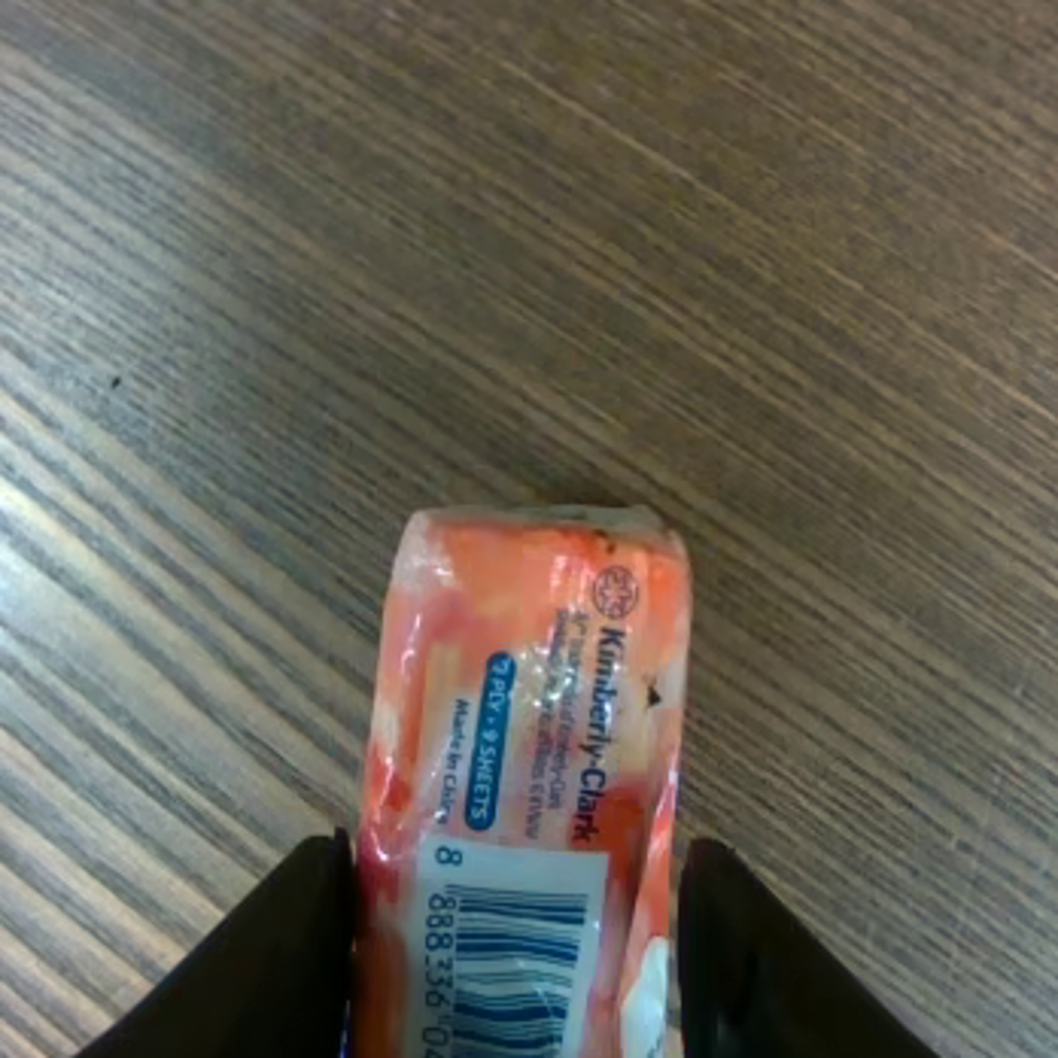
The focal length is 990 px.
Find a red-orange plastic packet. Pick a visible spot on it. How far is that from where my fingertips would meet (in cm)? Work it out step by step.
Where the fingertips would meet: at (510, 886), depth ~ 9.5 cm
Red-orange plastic packet: at (518, 788), depth ~ 8.4 cm
Ahead = object depth - fingertip depth = 8.4 - 9.5 = -1.1 cm
Right of the fingertips ~ 0.1 cm
Down from the fingertips ~ -1.2 cm
Total distance = sqrt(ahead**2 + right**2 + down**2) = sqrt((-1.1)**2 + 0.1**2 + (-1.2)**2) = 1.6 cm
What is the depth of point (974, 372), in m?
0.126
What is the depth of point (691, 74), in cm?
13.0
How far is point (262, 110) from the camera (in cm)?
13.7
